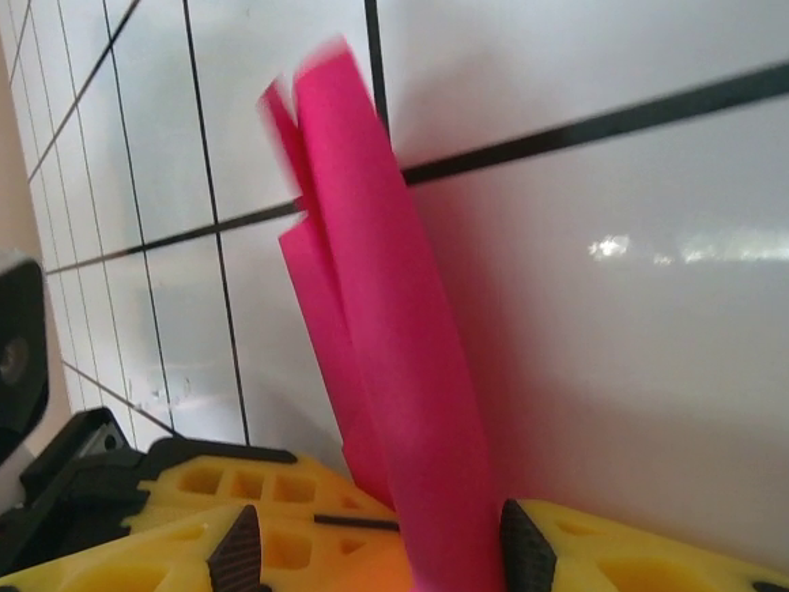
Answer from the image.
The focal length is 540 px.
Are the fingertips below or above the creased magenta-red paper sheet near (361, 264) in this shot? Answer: below
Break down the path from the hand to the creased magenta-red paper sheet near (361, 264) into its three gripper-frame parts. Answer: left: 0.3 cm / up: 4.2 cm / forward: 1.8 cm
